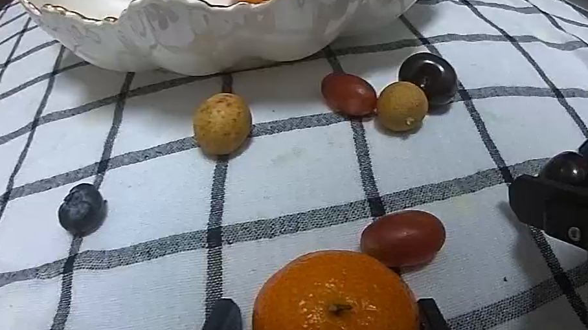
Which is smaller in the real world: the yellow fruit at column 223, row 123 or the small orange at column 334, row 319?
a. the small orange b. the yellow fruit
Answer: b.
Compared to the yellow fruit at column 223, row 123, does the small orange at column 334, row 319 lie to the left or the right in this wrist-camera image?
a. left b. right
Answer: b.
From the camera's view, does the yellow fruit at column 223, row 123 sit to the right or to the left of the scalloped bowl at column 86, row 0?
a. left b. right
Answer: b.
Would getting the small orange at column 334, row 319 to the yellow fruit at column 223, row 123 involve moving it closer to the camera or farther from the camera?
a. closer b. farther
Answer: b.
Camera-relative depth: does the scalloped bowl at column 86, row 0 move closer or farther to get to the yellow fruit at column 223, row 123?
a. closer b. farther
Answer: a.
In the photo, compared with the scalloped bowl at column 86, row 0, is the yellow fruit at column 223, row 123 down or up?
a. down b. up
Answer: a.
